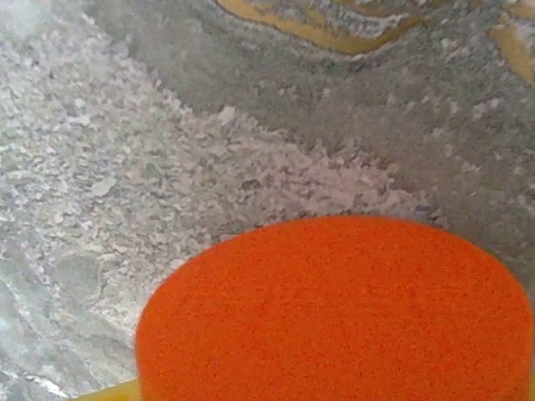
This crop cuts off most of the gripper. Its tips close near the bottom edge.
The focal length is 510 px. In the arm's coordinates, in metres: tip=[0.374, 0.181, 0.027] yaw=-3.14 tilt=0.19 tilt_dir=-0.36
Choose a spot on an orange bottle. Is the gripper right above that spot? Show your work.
Orange bottle: pixel (338, 336)
Going straight down, the gripper lands at: (341, 354)
Error right in the image: about 0.004 m
Error up in the image: about 0.025 m
Image right, in the arm's axes = (cos(yaw), sin(yaw)) = (cos(-3.14), sin(-3.14)) = (-1.000, -0.002)
Image up, in the arm's axes = (-sin(yaw), cos(yaw)) = (0.002, -1.000)
Move = error right * image right + error up * image up = 0.004 * (-1.000, -0.002) + 0.025 * (0.002, -1.000) = (-0.004, -0.025) m
New position = tip + move = (0.374, 0.181) + (-0.004, -0.025) = (0.370, 0.156) m
Distance to move = sqrt((-0.004)^2 + (-0.025)^2) = 0.025 m
Lined up (within 0.02 m)? 0.025 >= 0.02, so no
